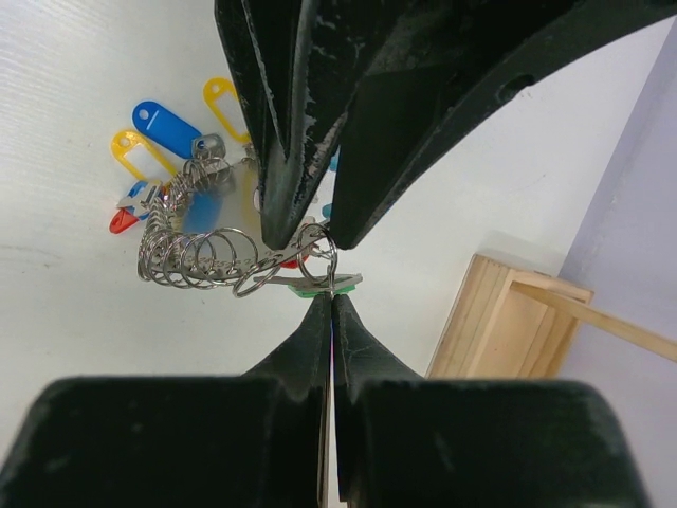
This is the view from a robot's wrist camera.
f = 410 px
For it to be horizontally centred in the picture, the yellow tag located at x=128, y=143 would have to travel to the right.
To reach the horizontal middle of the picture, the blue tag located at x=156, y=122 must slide right.
